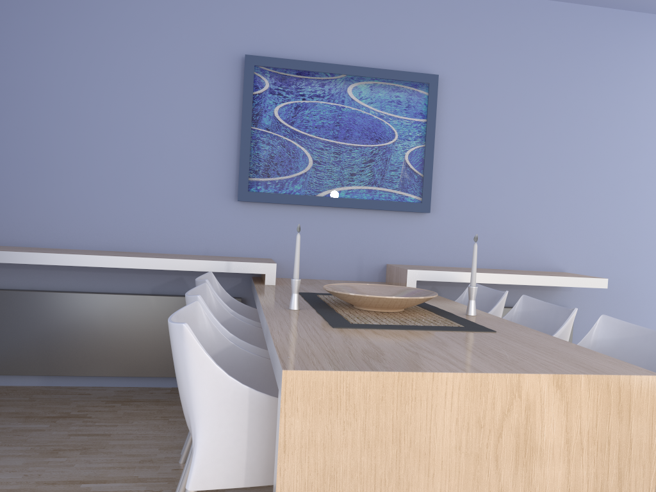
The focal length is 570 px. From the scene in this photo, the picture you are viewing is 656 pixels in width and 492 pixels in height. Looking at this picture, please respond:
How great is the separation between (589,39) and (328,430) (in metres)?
3.68

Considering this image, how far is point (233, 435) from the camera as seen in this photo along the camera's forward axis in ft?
4.81

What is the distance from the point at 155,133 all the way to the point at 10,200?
3.08 feet

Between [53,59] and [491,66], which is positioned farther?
[491,66]

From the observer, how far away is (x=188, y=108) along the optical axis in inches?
139

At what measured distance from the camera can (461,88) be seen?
12.5 feet

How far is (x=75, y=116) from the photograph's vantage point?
11.2 feet

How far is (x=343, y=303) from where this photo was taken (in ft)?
8.43

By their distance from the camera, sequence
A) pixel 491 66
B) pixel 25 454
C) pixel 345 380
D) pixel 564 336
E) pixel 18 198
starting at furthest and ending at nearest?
pixel 491 66 > pixel 18 198 > pixel 25 454 > pixel 564 336 > pixel 345 380

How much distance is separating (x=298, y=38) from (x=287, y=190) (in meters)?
0.97

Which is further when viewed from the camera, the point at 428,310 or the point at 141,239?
the point at 141,239

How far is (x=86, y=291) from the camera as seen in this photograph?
3469 mm

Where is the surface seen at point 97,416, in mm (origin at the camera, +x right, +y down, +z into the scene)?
(-1208, 896, 2980)

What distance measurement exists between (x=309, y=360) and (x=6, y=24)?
3.09m

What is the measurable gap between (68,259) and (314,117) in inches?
65.5

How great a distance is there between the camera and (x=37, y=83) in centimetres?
338

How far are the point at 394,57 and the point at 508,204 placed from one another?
49.5 inches

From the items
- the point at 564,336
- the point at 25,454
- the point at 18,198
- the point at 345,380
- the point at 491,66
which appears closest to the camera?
the point at 345,380

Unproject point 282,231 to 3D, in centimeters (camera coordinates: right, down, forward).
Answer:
(-29, -9, 365)

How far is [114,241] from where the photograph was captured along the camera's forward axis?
11.4 feet

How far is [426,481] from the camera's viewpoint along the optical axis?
1.39m

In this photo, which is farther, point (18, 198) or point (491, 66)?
point (491, 66)

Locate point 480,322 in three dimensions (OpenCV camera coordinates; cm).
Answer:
(60, 30, 223)
